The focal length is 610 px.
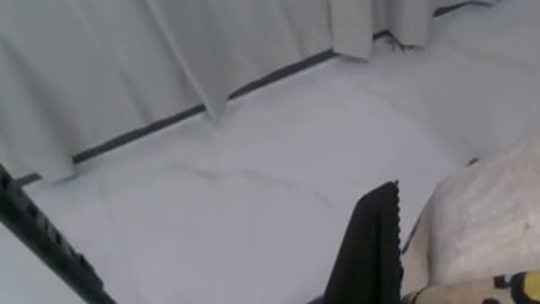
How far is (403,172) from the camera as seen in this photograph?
1348 mm

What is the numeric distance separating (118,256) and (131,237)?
0.165 feet

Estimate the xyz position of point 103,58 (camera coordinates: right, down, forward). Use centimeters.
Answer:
(-35.6, -19.8, 143.0)

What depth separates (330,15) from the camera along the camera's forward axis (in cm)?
154.5

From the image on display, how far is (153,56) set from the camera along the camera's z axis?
1.456 metres

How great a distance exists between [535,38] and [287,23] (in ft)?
2.164

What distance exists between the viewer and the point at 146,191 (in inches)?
57.32

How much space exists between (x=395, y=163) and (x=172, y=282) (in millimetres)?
559

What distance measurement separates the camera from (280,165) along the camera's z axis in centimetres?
143.7

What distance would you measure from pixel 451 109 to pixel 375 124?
193 millimetres

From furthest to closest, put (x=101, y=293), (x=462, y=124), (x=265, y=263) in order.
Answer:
(x=462, y=124) → (x=265, y=263) → (x=101, y=293)

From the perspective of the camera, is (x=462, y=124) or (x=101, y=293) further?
(x=462, y=124)

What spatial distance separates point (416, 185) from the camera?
4.349 feet

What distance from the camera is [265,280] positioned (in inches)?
49.20

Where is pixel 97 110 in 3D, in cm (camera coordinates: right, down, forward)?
(-38.9, -8.9, 149.8)

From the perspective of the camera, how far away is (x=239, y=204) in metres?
1.384

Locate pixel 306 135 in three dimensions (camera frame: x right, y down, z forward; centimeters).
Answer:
(9.2, -3.8, 148.1)

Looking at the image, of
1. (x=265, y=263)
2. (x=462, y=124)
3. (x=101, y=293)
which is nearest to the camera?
(x=101, y=293)

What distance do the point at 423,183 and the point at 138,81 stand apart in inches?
27.56

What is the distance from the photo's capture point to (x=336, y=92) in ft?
5.082

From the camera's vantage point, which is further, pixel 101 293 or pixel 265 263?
pixel 265 263

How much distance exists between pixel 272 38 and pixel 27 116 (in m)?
0.581
